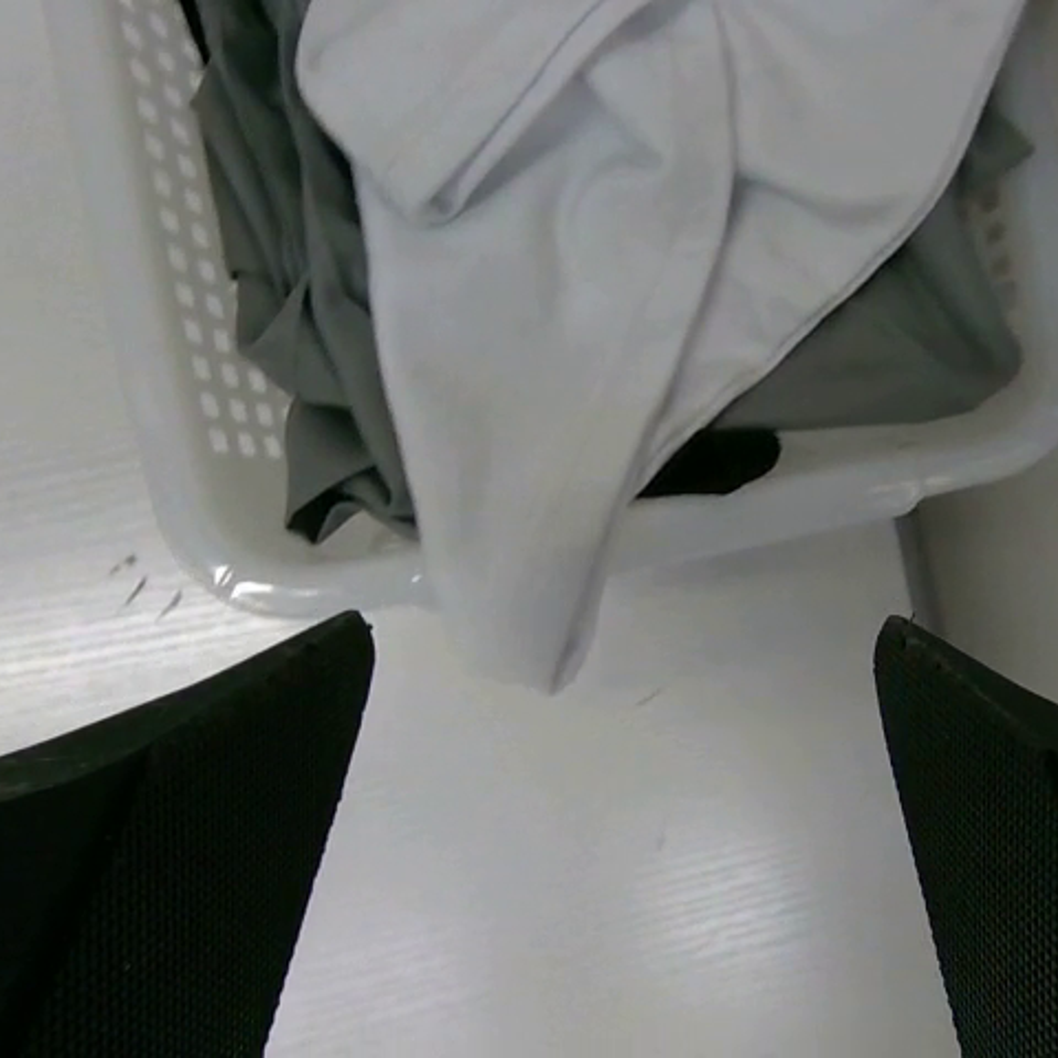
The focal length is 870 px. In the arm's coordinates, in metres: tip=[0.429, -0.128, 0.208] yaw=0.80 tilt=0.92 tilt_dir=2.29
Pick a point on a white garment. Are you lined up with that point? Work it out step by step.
White garment: pixel (622, 197)
Going straight down, the gripper lands at: (601, 611)
Offset right in the picture: about 0.005 m
Offset up in the picture: about 0.112 m
Picture right, in the arm's axes = (cos(yaw), sin(yaw)) = (cos(0.80), sin(0.80)) = (0.697, 0.717)
Picture up, in the arm's axes = (-sin(yaw), cos(yaw)) = (-0.717, 0.697)
Move = offset right * picture right + offset up * picture up = 0.005 * (0.697, 0.717) + 0.112 * (-0.717, 0.697) = (-0.077, 0.082) m
Goal = tip + move = (0.429, -0.128) + (-0.077, 0.082) = (0.352, -0.046) m
Length of the move = sqrt((-0.077)^2 + 0.082^2) = 0.112 m
Lined up (within 0.02 m)? 0.112 >= 0.02, so no
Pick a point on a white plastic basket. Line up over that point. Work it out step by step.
White plastic basket: pixel (206, 408)
Going straight down, the gripper lands at: (601, 611)
Offset right in the picture: about -0.105 m
Offset up in the picture: about 0.052 m
Picture right, in the arm's axes = (cos(yaw), sin(yaw)) = (cos(0.80), sin(0.80)) = (0.697, 0.717)
Picture up, in the arm's axes = (-sin(yaw), cos(yaw)) = (-0.717, 0.697)
Move = offset right * picture right + offset up * picture up = -0.105 * (0.697, 0.717) + 0.052 * (-0.717, 0.697) = (-0.110, -0.039) m
Goal = tip + move = (0.429, -0.128) + (-0.110, -0.039) = (0.319, -0.167) m
Length of the move = sqrt((-0.110)^2 + (-0.039)^2) = 0.117 m
Already lined up (within 0.02 m)? 0.117 >= 0.02, so no
